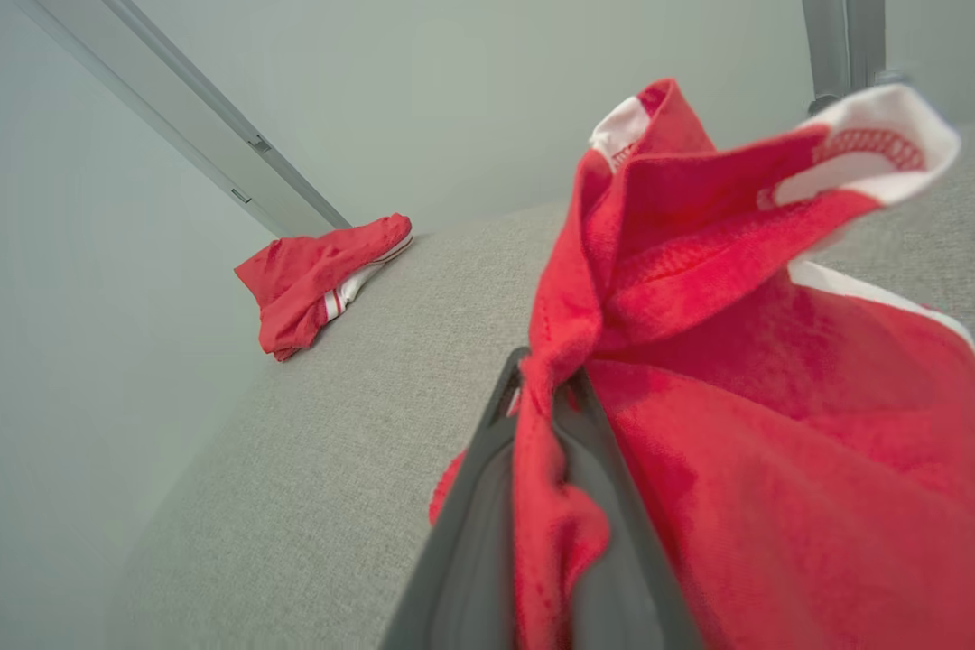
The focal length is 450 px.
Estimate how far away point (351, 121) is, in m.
0.813
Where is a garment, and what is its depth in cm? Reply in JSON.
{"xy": [304, 276], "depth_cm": 47.7}
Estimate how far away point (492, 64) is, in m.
0.629
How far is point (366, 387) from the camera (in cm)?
34.6
